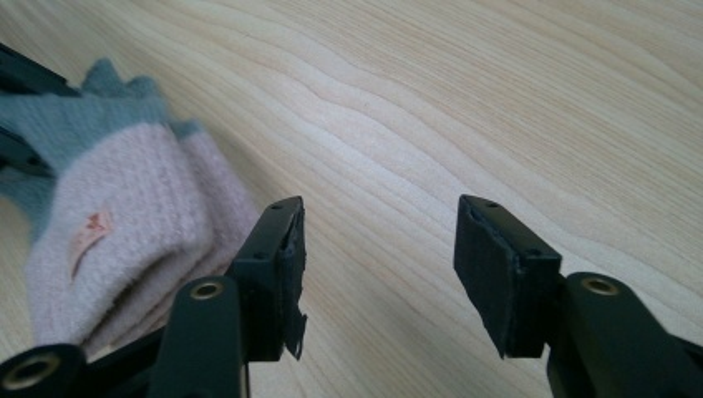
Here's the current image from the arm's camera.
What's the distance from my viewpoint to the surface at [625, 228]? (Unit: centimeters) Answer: 15.1
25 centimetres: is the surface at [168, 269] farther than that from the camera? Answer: Nope
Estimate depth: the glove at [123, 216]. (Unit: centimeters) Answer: 12.4
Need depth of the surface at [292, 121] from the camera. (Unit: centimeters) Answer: 18.6
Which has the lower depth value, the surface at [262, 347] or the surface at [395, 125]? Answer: surface at [262, 347]
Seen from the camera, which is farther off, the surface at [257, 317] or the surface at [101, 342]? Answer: surface at [101, 342]
